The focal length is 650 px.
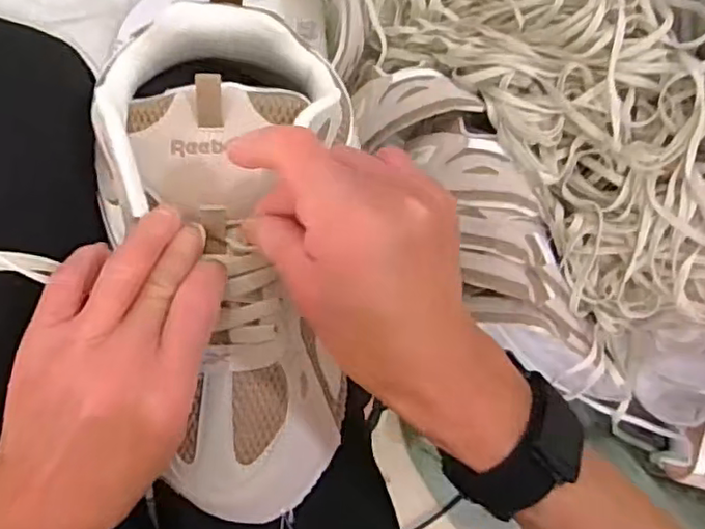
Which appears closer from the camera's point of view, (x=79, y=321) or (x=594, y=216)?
(x=79, y=321)

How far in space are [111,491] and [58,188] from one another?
0.19 metres

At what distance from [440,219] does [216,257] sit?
110 mm

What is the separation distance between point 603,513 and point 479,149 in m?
0.38

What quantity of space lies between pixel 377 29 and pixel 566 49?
0.19 m

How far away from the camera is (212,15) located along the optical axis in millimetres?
301

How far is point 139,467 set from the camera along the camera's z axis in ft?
0.81

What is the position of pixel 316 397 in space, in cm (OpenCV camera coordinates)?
(-1.8, 6.5, 32.0)

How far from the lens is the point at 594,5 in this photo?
1.832 feet

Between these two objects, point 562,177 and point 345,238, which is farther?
point 562,177

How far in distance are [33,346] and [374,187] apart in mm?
143

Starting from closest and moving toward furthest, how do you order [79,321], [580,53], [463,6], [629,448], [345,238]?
1. [345,238]
2. [79,321]
3. [580,53]
4. [463,6]
5. [629,448]

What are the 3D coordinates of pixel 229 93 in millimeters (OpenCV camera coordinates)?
(-55, -77, 292)

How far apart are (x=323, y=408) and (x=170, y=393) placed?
98 millimetres

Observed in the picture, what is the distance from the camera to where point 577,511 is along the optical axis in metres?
0.25

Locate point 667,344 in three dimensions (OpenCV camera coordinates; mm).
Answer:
(329, 84, 694)

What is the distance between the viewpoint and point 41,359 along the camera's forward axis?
0.791 ft

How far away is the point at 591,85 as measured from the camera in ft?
1.91

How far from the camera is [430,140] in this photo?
601mm

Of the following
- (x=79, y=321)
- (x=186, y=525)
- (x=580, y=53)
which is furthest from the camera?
(x=580, y=53)

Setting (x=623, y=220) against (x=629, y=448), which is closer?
(x=623, y=220)

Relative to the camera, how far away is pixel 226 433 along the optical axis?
0.30 m

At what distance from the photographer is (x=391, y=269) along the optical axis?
228 mm
